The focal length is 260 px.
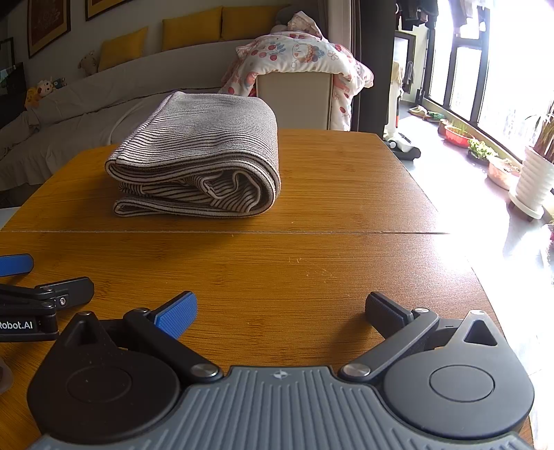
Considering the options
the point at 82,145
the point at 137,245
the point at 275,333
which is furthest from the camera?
the point at 82,145

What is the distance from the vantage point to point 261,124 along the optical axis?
0.244 meters

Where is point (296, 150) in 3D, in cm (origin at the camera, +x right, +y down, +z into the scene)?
(2.2, -11.4, 34.1)

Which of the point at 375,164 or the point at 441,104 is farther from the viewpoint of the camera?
the point at 441,104

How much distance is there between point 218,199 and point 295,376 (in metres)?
0.175

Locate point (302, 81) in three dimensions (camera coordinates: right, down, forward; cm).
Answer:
(6.7, -47.2, 69.9)

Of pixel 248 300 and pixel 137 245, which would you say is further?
pixel 137 245

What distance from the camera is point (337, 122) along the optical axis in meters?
0.822

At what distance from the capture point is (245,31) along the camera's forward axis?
115.1 centimetres

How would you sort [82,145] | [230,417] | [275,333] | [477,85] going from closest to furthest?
[230,417] → [275,333] → [82,145] → [477,85]

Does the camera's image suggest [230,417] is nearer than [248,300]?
Yes

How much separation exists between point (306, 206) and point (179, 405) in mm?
212

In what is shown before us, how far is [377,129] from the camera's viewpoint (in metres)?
1.308

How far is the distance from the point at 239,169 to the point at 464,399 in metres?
0.194

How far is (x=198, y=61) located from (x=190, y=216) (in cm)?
145.5

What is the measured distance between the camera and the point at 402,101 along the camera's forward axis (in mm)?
3168

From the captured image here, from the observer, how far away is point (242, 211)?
217 millimetres

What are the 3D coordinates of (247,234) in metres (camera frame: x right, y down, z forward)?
(-0.027, 0.001, 0.211)

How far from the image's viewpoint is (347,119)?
33.12 inches

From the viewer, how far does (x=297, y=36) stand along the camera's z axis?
0.651 m

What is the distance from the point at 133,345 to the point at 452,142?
2826 millimetres

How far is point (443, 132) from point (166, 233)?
9.570 ft

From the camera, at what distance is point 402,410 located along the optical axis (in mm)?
41
